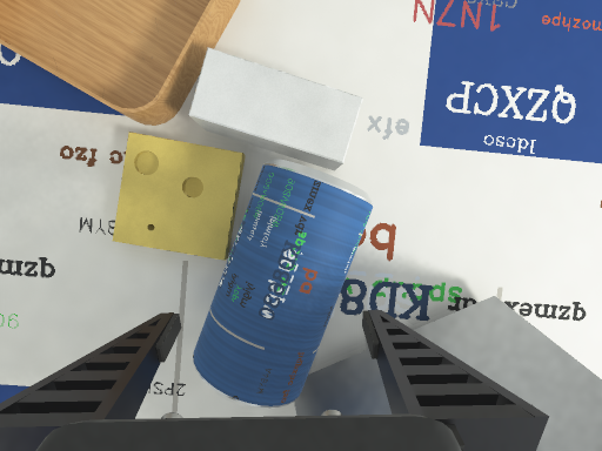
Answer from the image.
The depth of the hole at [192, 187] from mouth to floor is 5mm.
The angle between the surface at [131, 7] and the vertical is 90 deg.
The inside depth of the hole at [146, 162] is 3mm.
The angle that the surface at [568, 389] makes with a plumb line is 19 deg.
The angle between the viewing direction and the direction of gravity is 4 deg.
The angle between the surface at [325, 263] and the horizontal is 27 deg.
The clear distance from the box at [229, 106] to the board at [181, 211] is 8mm.
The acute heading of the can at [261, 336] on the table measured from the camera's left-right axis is 69 deg.
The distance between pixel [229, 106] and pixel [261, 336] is 121mm.
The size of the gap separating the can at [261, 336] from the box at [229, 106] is 9mm.
